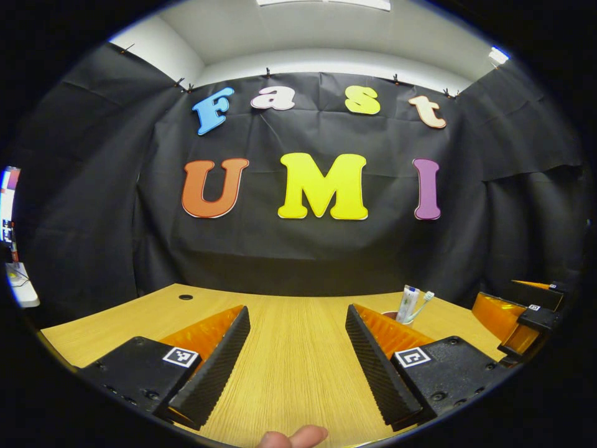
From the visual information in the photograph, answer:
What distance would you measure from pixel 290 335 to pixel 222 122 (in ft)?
2.937

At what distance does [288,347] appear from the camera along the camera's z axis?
322 mm

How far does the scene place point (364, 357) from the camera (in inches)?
3.64

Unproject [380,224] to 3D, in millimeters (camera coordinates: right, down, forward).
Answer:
(291, 3, 665)

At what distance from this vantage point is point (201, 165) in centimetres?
68.8

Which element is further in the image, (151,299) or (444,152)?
(444,152)

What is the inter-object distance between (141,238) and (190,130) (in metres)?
0.570

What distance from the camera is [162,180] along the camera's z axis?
673 millimetres

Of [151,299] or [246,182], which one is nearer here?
[151,299]

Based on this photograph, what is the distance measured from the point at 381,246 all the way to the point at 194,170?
0.781 metres

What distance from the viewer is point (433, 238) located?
0.673 m

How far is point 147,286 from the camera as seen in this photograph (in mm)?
639

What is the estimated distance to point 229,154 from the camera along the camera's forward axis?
692 mm

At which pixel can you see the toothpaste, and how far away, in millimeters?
[408, 303], 303 millimeters

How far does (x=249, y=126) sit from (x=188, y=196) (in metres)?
0.402

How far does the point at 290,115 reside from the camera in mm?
699

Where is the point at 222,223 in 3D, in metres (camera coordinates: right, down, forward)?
(-0.266, -0.004, 0.665)
